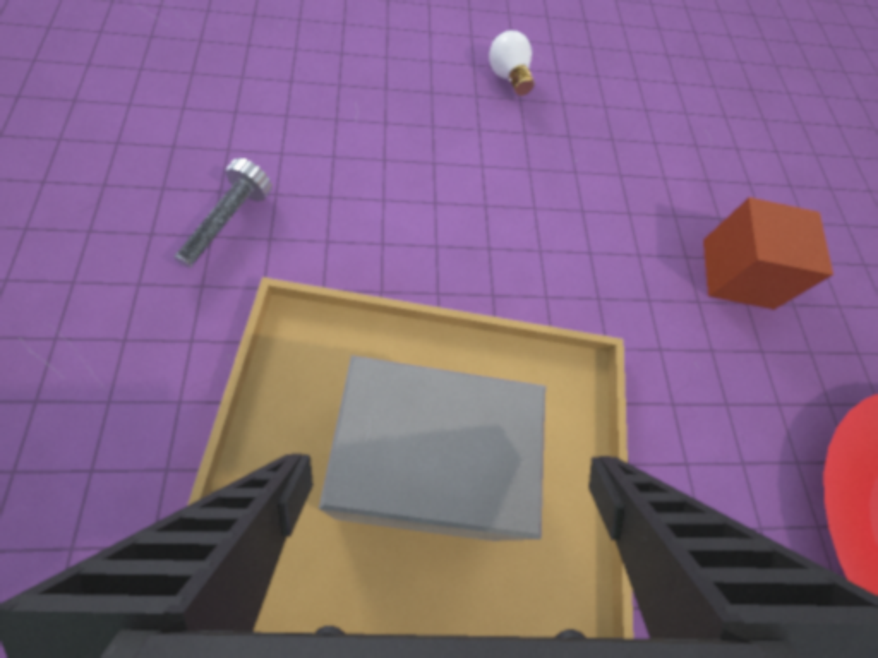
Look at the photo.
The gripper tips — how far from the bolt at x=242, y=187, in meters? 0.202 meters
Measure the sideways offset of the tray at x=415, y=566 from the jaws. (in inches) 0.6 inches left
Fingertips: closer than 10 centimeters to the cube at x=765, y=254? no
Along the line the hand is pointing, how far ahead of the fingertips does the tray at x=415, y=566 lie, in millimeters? 49 millimeters
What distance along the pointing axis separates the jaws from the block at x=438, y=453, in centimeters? 2.0 centimeters
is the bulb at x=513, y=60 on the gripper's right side yes
